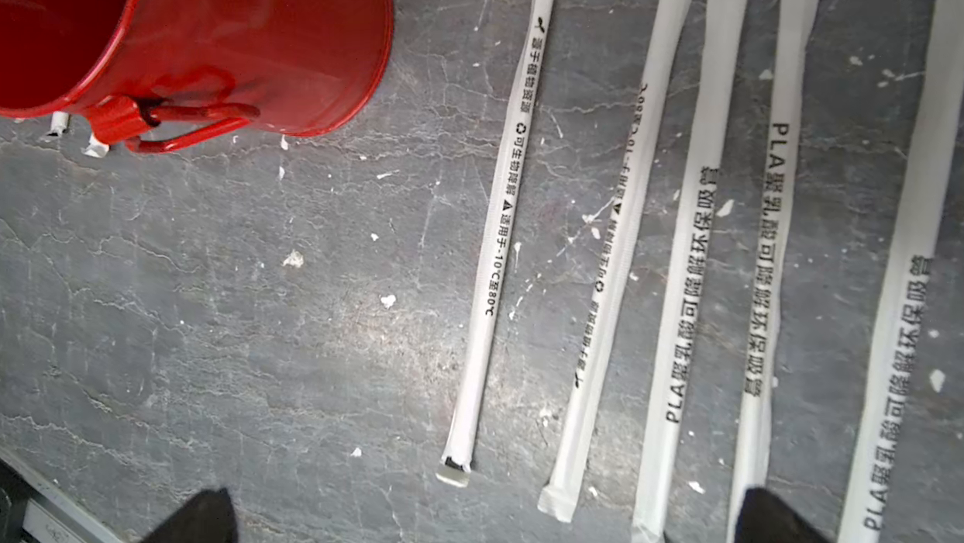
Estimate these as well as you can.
1. Does aligning the hand with the small handle at [228, 117] involve moving right?
No
2. How far to the side of the end effector does the red can at [243, 33] lie?
Left: 2.9 in
3. What vertical correction in the tool frame aligns the tool tip with the small handle at [228, 117]?
Up: 1.6 in
4. Forward gap along the gripper's pointing direction between gripper tips and the small handle at [228, 117]?
3.8 in
5. How far forward until the jaws are level with the red can at [243, 33]?
3.7 in
6. What up/down adjustment of the end effector, in its own frame, centers it on the red can at [243, 33]?
Up: 2.6 in
